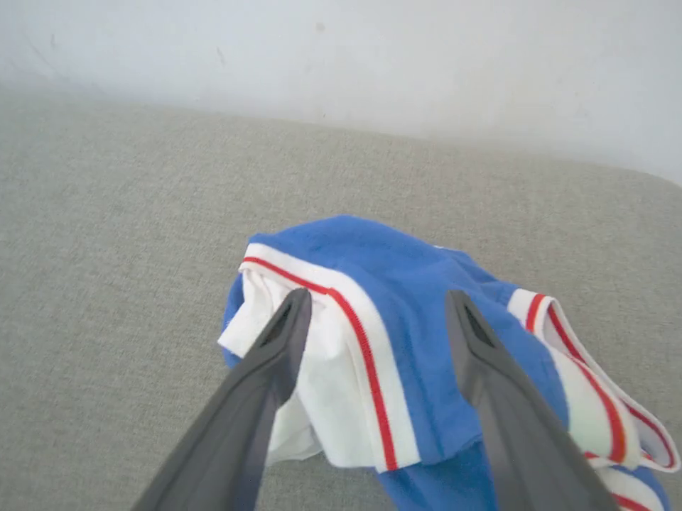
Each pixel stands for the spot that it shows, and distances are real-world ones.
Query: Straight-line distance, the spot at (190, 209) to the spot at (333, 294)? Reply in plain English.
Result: The distance is about 16.6cm.
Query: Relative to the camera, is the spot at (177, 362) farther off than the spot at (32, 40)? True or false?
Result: False
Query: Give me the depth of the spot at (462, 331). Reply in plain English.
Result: Around 8.8cm.
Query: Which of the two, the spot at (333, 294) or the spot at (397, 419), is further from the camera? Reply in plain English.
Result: the spot at (333, 294)
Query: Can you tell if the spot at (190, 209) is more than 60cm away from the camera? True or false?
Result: False
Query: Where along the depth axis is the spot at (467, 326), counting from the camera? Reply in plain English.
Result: It's about 9.0cm away.
